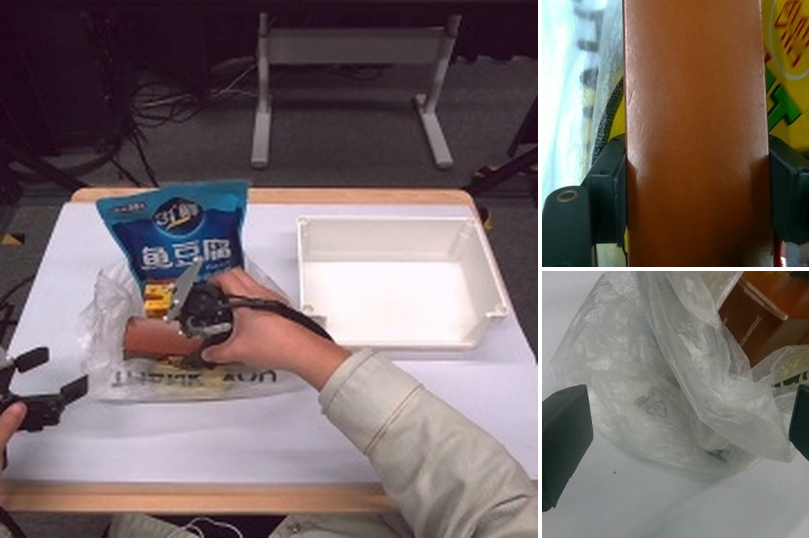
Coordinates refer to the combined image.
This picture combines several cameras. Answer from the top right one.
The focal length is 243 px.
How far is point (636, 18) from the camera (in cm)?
8.0
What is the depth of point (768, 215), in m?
0.080
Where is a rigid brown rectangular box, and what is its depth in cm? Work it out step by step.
Location: (692, 121)
Edges: (627, 135), (767, 131)
Apparent size = sqrt((767 - 627)^2 + (135 - 131)^2) = 140 px
Real size ≈ 4.7 cm
Distance from the camera = focal length * real size / apparent size = 243 * 4.7 / 140 = 8.2 cm
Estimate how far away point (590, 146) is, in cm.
16.2
